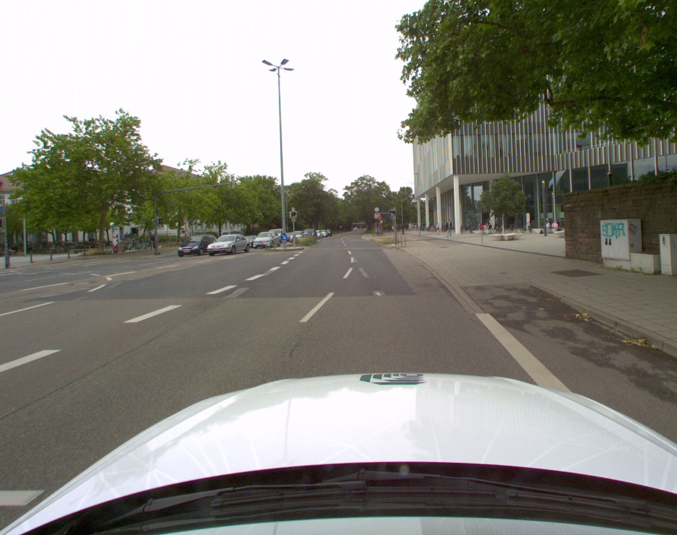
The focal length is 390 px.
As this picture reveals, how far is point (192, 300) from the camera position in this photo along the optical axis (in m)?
9.11

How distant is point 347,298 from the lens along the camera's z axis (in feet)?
27.8

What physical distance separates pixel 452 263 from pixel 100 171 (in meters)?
30.3

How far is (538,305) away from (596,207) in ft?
21.8

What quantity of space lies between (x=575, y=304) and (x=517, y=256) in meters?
9.27

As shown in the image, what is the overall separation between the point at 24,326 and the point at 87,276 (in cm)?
1011

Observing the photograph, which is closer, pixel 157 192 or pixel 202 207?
pixel 157 192

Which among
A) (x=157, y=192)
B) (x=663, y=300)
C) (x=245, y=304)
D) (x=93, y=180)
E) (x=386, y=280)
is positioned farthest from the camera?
(x=157, y=192)

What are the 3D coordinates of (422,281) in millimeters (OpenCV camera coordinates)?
(2366, 382, 10532)

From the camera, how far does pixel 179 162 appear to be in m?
49.5

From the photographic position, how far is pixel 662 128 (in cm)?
1351

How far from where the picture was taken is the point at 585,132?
16417 millimetres

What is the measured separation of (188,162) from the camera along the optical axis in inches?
1951

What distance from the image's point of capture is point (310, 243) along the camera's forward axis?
3775cm

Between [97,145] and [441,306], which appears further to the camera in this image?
[97,145]

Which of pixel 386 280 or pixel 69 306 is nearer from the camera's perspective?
pixel 69 306

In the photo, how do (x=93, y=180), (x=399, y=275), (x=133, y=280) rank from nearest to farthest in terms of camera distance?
(x=399, y=275)
(x=133, y=280)
(x=93, y=180)

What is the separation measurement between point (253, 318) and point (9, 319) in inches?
182

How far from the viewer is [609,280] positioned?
8194 millimetres

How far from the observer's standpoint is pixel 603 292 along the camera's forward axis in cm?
717

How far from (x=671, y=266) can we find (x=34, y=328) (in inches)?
497

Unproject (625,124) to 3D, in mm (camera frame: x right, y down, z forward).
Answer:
(12079, -5857, 14407)

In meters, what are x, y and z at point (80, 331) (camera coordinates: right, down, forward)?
(-3.90, 0.93, 6.67)
